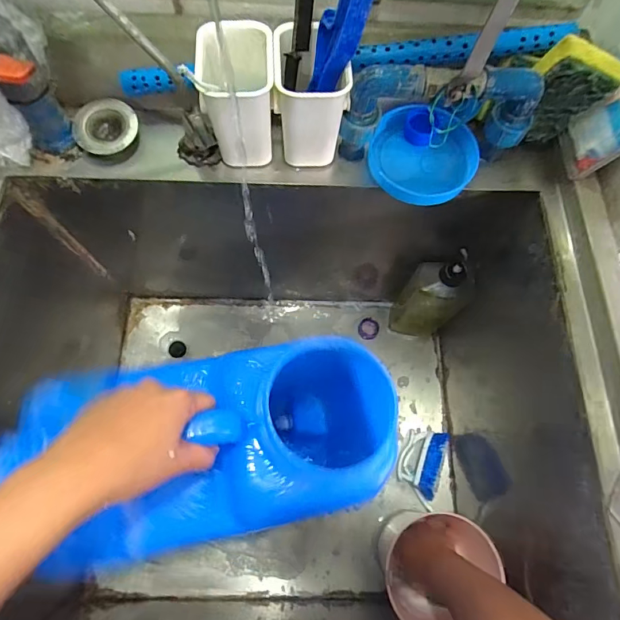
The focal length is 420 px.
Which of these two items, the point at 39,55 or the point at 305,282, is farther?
the point at 305,282

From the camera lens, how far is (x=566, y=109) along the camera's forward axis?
441 mm

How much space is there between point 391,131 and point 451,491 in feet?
2.02

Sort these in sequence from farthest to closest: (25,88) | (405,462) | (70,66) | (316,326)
(316,326)
(405,462)
(70,66)
(25,88)

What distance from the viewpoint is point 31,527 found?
0.724 feet

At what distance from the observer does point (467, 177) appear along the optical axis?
47.2cm

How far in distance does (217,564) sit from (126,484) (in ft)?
1.76

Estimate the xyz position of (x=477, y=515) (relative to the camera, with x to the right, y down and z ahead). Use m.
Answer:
(0.296, 0.362, 0.735)

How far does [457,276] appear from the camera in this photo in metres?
0.61

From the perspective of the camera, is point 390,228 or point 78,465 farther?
point 390,228

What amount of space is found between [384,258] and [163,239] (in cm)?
46.6

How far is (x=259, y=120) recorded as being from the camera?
409 mm

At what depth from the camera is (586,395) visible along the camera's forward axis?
1.340 feet

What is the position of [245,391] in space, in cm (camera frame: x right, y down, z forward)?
(-5.7, 7.2, 37.1)

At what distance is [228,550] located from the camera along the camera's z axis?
0.70 metres

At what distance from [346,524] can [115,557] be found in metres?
0.47

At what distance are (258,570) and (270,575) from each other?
0.072ft

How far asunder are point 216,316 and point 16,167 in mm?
437

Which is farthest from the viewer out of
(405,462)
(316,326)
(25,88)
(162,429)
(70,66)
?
(316,326)

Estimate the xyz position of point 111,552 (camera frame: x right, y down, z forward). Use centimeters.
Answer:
(-16.0, 19.6, 33.7)

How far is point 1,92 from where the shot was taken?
1.350 ft

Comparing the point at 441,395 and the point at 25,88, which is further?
the point at 441,395

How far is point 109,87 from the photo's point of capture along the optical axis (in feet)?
1.63
